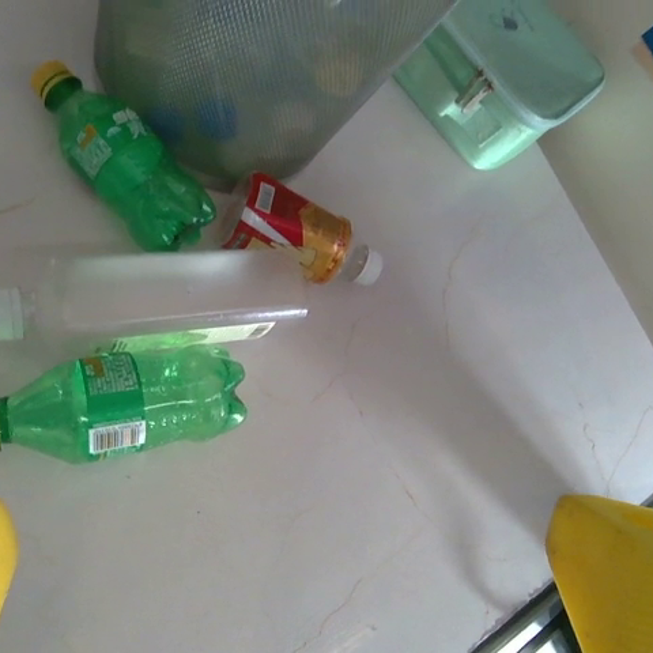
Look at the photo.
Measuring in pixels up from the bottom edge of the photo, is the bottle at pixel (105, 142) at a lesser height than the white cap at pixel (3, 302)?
no
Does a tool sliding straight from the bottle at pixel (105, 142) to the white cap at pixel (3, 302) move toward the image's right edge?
no
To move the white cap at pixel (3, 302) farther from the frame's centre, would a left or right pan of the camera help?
right
